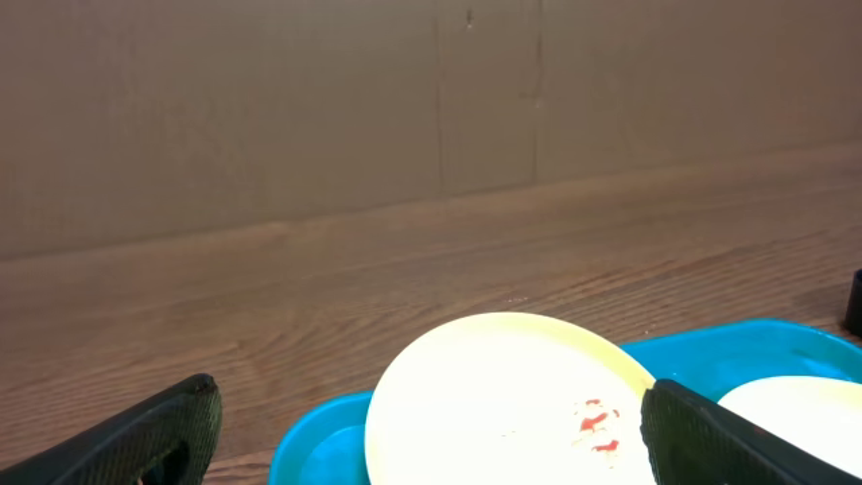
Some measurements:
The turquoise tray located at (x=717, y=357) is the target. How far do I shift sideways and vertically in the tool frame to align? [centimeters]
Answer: The gripper should go 21.7 centimeters to the right and 15.2 centimeters down.
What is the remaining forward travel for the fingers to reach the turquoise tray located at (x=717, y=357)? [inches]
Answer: About 7.4 inches.
